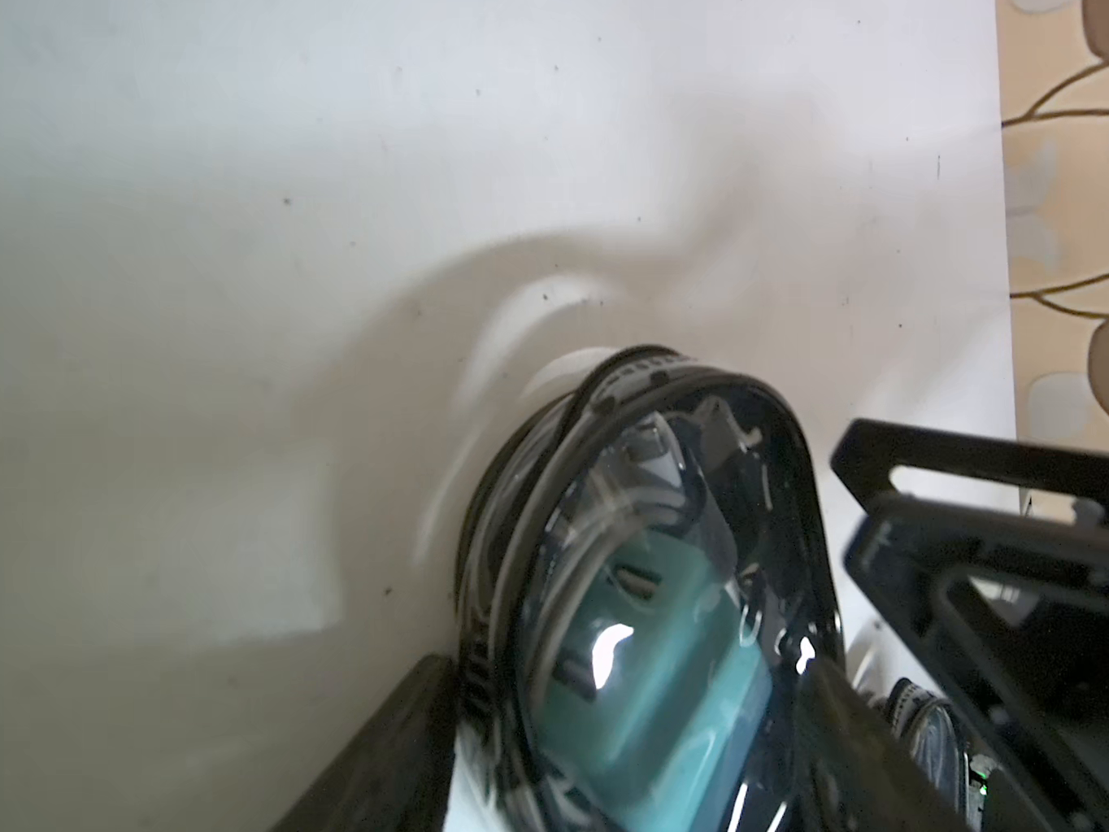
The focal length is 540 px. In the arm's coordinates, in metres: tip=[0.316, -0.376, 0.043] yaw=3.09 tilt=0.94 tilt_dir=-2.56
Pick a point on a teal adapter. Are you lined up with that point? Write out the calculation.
Teal adapter: pixel (651, 701)
Going straight down, the gripper lands at: (616, 680)
Error right in the image ≈ 0.006 m
Error up in the image ≈ -0.005 m
Image right, in the arm's axes = (cos(yaw), sin(yaw)) = (cos(3.09), sin(3.09)) = (-0.999, 0.052)
Image up, in the arm's axes = (-sin(yaw), cos(yaw)) = (-0.052, -0.999)
Move = error right × image right + error up × image up = 0.006 × (-0.999, 0.052) + (-0.005) × (-0.052, -0.999) = (-0.006, 0.005) m
New position = tip + move = (0.316, -0.376) + (-0.006, 0.005) = (0.310, -0.371) m
Length of the move = √((-0.006)² + 0.005²) = 0.008 m
Lined up (within 0.02 m)? 0.008 < 0.02, so yes
